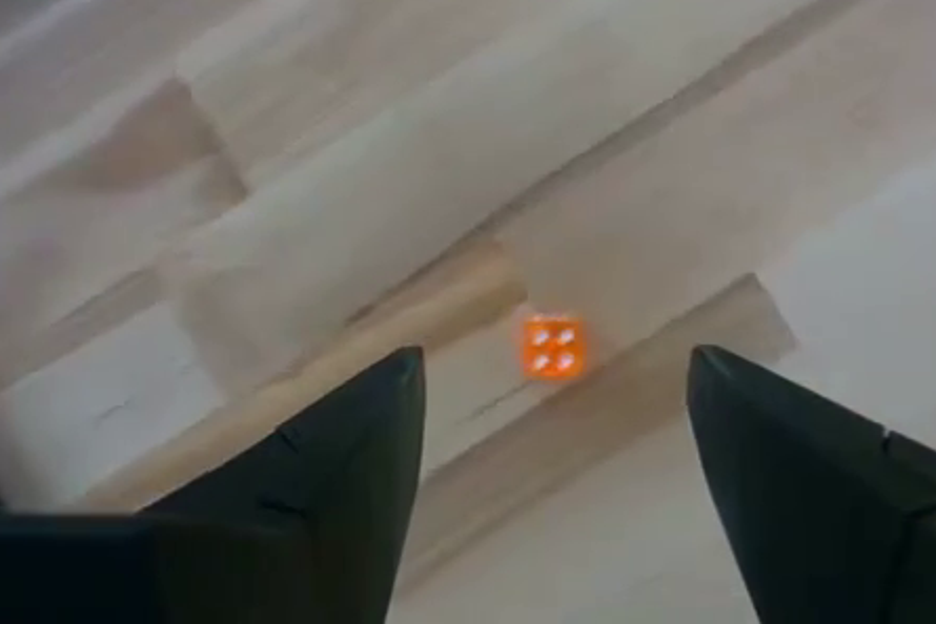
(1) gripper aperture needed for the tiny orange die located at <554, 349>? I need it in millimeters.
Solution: 16 millimeters
